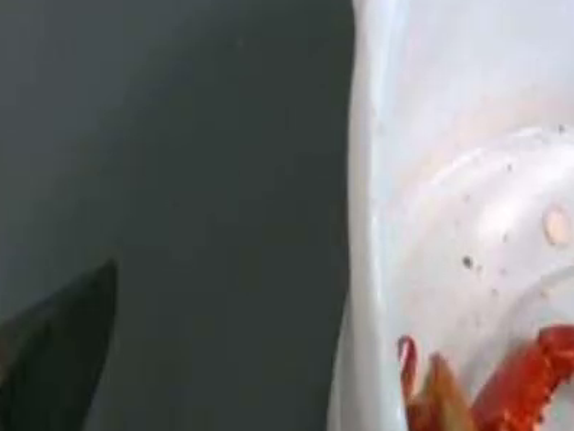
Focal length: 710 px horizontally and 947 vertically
**Find the distance between the point at <305, 291> and the camera. (Unit: meters) Reply in plain English.**
0.208 m, roughly.

**depth of the point at <0, 382>
(Unit: meters) Reply in plain English.**
Around 0.090 m.

**Which is further into the scene, the point at <415, 9> or the point at <489, 287>? Reply in plain English.**
The point at <489, 287> lies farther out.

**The point at <326, 417> is how far from the camera, in meters? Reply in plain English.**
Roughly 0.194 m from the viewpoint.

**quick q: the point at <39, 276> farther from cam than the point at <272, 97>? Answer yes or no.**
no

**Any idea how far the point at <39, 276> is from the point at <326, 417>, in meters? Reply in plain English.**
The distance is about 0.082 m.

